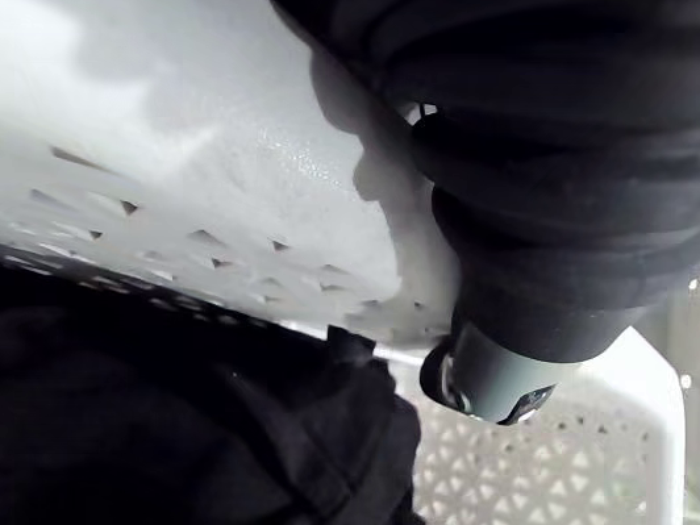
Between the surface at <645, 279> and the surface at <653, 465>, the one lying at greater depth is the surface at <653, 465>.
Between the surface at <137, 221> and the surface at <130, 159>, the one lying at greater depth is the surface at <137, 221>.
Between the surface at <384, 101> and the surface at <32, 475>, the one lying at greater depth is the surface at <32, 475>.
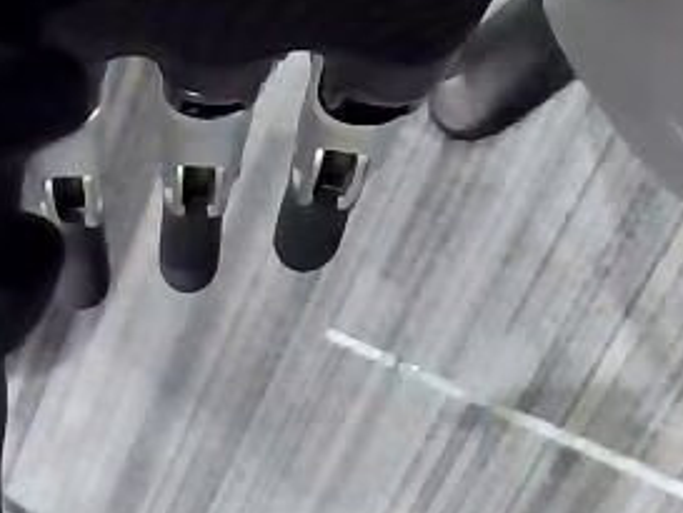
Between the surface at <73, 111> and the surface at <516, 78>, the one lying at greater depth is the surface at <516, 78>.
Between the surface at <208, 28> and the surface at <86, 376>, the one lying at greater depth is the surface at <86, 376>.
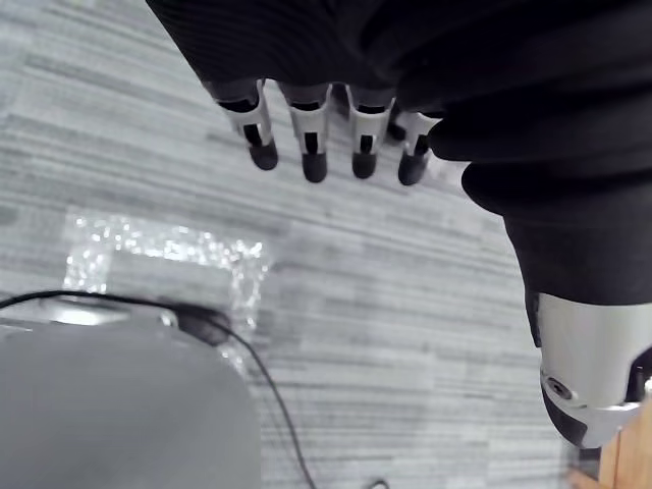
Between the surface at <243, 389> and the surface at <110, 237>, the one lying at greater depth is the surface at <110, 237>.
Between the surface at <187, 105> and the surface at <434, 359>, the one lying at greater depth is the surface at <434, 359>.
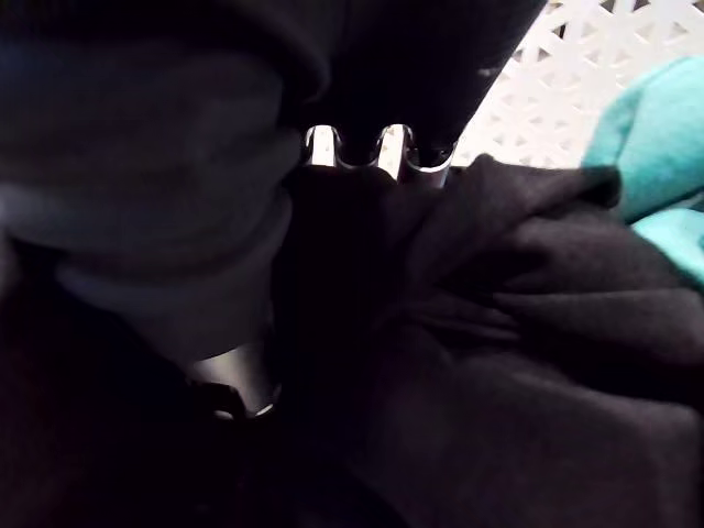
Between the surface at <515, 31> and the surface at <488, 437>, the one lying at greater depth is the surface at <488, 437>.
